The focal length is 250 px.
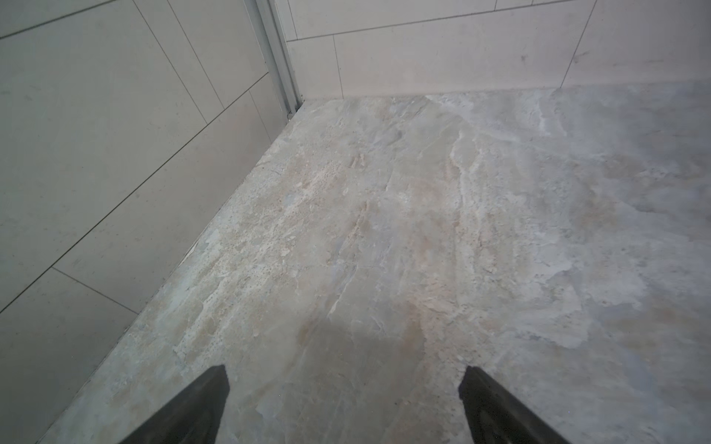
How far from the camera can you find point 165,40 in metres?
0.257

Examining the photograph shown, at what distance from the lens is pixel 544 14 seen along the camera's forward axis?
0.915 ft

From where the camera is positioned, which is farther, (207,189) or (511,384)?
(207,189)

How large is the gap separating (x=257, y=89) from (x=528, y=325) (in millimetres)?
416

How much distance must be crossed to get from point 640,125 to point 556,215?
0.144m

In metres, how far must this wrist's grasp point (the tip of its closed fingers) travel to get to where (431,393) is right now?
0.076

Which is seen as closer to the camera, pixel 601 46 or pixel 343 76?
pixel 601 46

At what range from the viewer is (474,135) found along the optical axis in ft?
0.898

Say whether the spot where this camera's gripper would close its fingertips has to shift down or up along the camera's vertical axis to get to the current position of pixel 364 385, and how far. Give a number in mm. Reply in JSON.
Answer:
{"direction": "down", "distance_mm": 38}

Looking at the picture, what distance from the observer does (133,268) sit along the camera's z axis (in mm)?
255

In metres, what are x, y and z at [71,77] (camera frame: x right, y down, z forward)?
(-0.223, -0.112, 0.199)

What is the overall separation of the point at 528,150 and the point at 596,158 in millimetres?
51

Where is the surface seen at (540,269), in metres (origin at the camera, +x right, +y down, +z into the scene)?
(0.131, 0.027, 0.170)

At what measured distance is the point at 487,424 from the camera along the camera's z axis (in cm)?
8.1

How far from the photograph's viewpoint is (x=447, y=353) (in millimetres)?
150

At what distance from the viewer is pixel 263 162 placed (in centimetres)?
33.1

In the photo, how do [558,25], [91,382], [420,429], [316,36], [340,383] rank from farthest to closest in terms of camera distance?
1. [316,36]
2. [558,25]
3. [91,382]
4. [340,383]
5. [420,429]

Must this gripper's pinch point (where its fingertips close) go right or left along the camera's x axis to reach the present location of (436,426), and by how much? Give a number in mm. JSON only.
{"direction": "right", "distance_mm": 47}

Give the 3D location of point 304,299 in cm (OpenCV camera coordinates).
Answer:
(-3.4, 5.2, 19.2)

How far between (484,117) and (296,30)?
0.294 metres

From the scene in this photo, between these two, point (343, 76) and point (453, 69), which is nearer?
point (453, 69)

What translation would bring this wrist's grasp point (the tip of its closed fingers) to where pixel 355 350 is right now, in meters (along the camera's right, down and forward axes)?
(0.005, 0.025, 0.068)

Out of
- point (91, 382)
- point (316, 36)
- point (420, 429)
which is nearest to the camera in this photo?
point (420, 429)

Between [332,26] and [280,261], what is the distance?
0.325 m

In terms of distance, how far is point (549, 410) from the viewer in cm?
12.6

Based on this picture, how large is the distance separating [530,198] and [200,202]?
35.6 centimetres

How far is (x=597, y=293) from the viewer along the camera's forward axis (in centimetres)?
15.4
